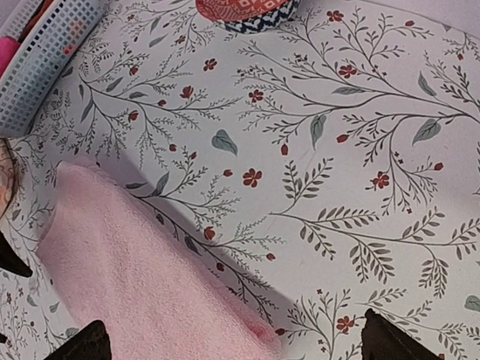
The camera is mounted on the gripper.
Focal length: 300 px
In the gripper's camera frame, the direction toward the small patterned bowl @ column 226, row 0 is up.
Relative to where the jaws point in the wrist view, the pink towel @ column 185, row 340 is 0.122 m down.
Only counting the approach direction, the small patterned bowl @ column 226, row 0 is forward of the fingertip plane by 0.289 m.
